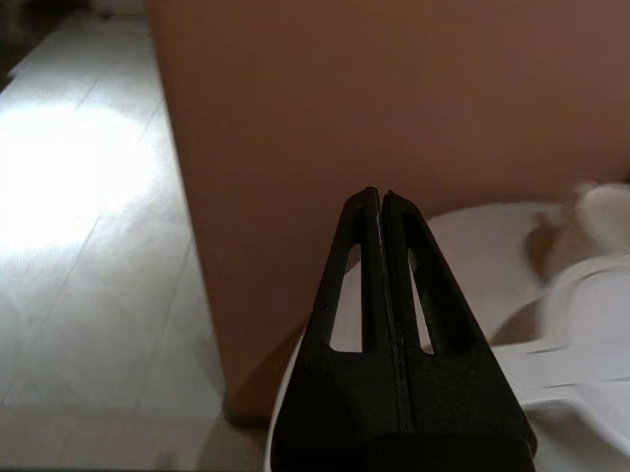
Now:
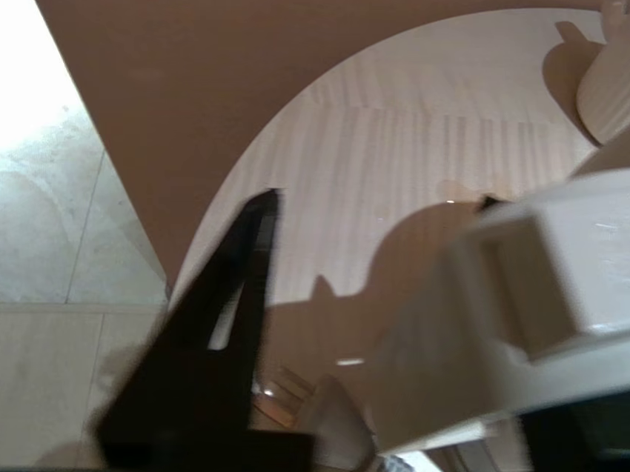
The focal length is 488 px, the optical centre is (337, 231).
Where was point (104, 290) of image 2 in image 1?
[169, 400]
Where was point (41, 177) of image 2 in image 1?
[126, 297]
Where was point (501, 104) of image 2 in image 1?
[491, 271]
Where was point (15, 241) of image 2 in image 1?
[99, 353]
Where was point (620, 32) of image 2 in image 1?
[565, 230]
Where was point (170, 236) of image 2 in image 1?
[236, 354]
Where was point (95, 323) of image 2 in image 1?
[159, 431]
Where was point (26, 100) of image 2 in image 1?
[121, 232]
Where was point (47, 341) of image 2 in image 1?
[117, 445]
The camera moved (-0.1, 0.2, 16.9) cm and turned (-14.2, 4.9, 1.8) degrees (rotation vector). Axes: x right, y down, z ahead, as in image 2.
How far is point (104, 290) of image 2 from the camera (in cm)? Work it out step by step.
In image 1: (169, 400)
Lens distortion: small
Corrected for the turn = (169, 400) rotated by (14.2, -4.9, -1.8) degrees = (135, 282)
Parallax in x = 135 - 104 = 31 px
Pixels from centre = 135 - 337 = -202 px
Depth = (focal length × move right - pixels from centre × move ahead) / parallax = (488 × (-0.1) - (-202) × 16.9) / 31 = (-48.8 - (-3413.8)) / 31 = 3365 / 31 = 108.5 cm
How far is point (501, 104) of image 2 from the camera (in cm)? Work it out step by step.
In image 1: (491, 271)
Lens distortion: small
Corrected for the turn = (491, 271) rotated by (14.2, -4.9, -1.8) degrees = (447, 145)
Parallax in x = 447 - 501 = -54 px
Pixels from centre = 447 - 337 = 110 px
Depth = (focal length × move right - pixels from centre × move ahead) / parallax = (488 × (-0.1) - 110 × 16.9) / (-54) = (-48.8 - 1859) / (-54) = -1907.8 / (-54) = 35.3 cm
